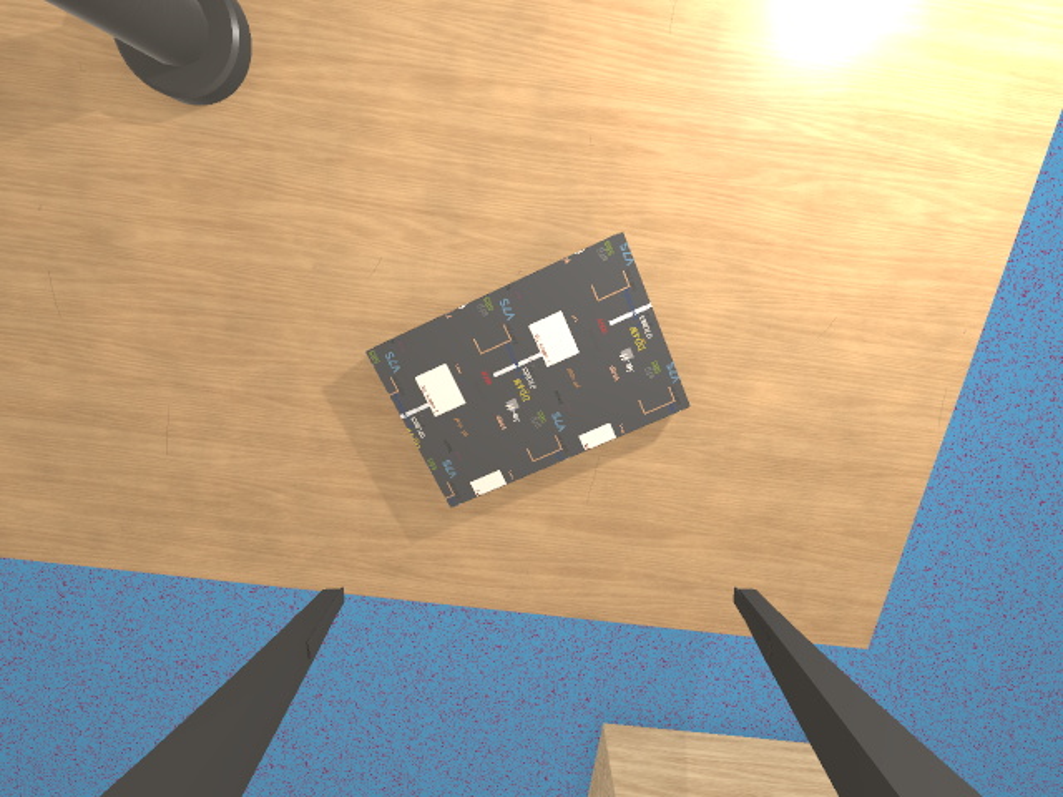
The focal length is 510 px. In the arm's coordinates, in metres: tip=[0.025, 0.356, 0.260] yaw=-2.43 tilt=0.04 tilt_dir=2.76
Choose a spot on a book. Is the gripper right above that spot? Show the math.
Book: at (532, 372)
Spot straight below the gripper: (530, 372)
Gap right in the picture ≈ 0.001 m
Gap up in the picture ≈ 0.000 m
Picture right, in the arm's axes = (cos(yaw), sin(yaw)) = (cos(-2.43), sin(-2.43)) = (-0.757, -0.653)
Picture up, in the arm's axes = (-sin(yaw), cos(yaw)) = (0.653, -0.757)
Move = gap right * picture right + gap up * picture up = 0.001 * (-0.757, -0.653) + 0.000 * (0.653, -0.757) = (-0.001, -0.001) m
Goal = tip + move = (0.025, 0.356) + (-0.001, -0.001) = (0.024, 0.355) m
Distance to move = sqrt((-0.001)^2 + (-0.001)^2) = 0.001 m
Lined up (within 0.02 m)? 0.001 < 0.02, so yes
